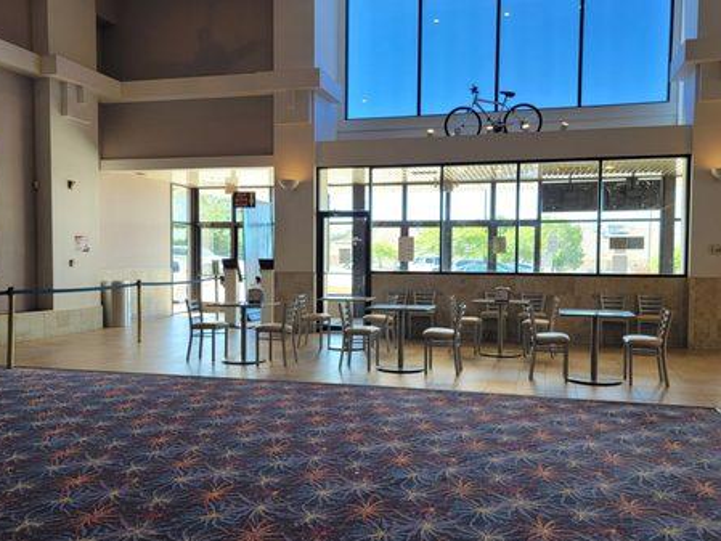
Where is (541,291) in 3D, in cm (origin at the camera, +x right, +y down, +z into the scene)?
(281, 32, 935)

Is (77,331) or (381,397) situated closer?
(381,397)

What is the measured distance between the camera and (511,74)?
1087 cm

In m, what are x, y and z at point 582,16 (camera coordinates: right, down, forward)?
(3.92, -4.49, 10.69)

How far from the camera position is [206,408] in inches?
203

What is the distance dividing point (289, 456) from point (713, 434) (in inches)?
124

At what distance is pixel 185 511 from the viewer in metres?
3.15

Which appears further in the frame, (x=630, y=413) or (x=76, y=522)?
(x=630, y=413)

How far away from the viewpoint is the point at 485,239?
32.5ft

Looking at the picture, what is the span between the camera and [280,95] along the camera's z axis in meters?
9.92

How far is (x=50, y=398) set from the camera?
546cm

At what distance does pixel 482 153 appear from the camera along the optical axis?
9.48m

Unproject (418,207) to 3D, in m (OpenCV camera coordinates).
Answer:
(0.99, -1.07, 10.31)

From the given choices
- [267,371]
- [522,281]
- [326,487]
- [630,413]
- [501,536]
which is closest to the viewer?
[501,536]

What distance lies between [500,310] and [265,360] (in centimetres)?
305

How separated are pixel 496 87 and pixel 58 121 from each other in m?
7.48

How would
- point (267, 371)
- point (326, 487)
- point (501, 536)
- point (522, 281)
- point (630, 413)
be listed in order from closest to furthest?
point (501, 536)
point (326, 487)
point (630, 413)
point (267, 371)
point (522, 281)

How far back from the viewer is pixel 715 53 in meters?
8.34

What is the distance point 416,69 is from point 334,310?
474 cm

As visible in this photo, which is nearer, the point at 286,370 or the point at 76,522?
the point at 76,522

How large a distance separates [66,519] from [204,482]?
2.48 ft

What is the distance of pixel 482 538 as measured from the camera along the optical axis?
9.48ft

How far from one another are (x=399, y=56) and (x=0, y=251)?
749cm
